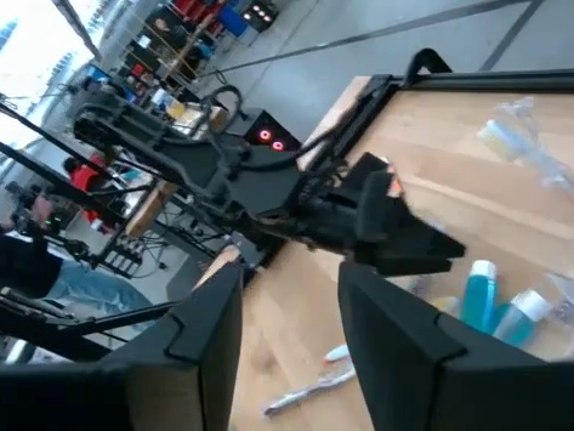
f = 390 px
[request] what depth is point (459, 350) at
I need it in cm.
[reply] 6.4 cm
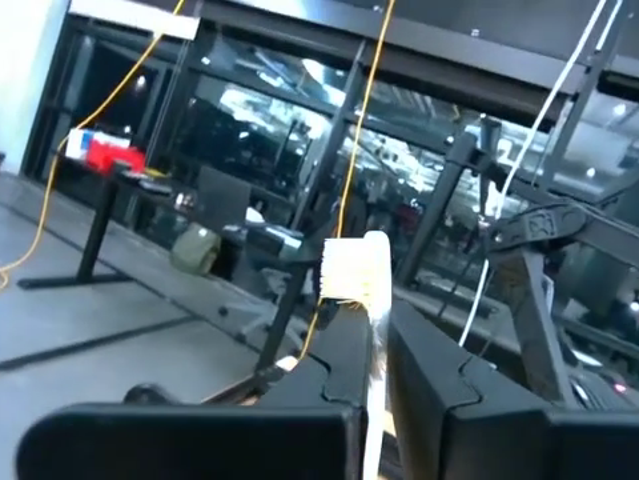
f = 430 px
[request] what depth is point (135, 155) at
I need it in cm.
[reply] 239.9 cm
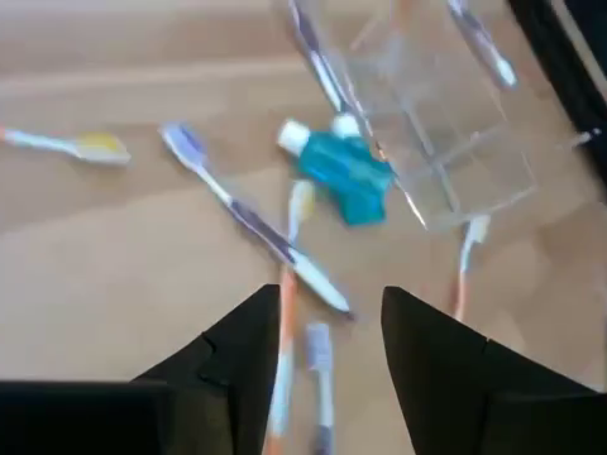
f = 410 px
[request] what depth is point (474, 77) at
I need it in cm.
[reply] 49.2 cm
